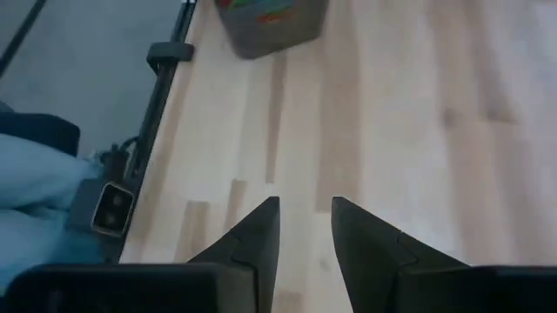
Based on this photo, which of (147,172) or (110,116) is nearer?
(147,172)

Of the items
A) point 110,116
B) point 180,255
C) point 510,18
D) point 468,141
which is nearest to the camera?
point 180,255

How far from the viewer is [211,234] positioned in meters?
0.277

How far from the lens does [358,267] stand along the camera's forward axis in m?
0.079

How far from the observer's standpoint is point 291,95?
1.096ft

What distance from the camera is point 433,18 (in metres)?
0.366

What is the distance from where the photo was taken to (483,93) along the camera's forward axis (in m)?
0.318

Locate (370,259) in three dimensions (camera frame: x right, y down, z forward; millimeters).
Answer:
(23, 26, 71)

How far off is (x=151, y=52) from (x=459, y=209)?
15.80 inches

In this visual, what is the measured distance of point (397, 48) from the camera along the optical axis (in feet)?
1.152

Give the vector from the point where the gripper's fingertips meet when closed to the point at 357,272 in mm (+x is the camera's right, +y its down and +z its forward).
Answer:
(11, 14, -30)

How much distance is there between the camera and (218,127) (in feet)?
1.062

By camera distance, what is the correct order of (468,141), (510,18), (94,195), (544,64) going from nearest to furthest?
(94,195), (468,141), (544,64), (510,18)

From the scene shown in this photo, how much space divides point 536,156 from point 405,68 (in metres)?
0.164

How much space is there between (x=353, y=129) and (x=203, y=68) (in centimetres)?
20.3

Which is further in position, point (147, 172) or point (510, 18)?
point (510, 18)

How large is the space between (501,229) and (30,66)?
6.713 ft

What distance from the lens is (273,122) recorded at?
0.321 meters

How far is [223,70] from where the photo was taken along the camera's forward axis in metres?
0.355

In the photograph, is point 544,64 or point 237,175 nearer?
point 237,175

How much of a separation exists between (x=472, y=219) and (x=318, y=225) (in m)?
0.146

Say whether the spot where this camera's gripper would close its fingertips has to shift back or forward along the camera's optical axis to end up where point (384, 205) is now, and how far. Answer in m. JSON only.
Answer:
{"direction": "forward", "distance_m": 0.168}

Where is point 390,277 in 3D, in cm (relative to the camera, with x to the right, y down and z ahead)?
(2.4, 2.6, 6.2)

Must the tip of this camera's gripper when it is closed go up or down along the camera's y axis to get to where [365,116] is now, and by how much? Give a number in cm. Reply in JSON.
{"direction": "up", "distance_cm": 6.5}

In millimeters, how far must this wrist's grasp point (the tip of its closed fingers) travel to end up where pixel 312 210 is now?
175

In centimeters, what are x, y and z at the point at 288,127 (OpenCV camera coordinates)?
(0.9, -3.5, 31.8)

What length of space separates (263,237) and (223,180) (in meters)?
0.235
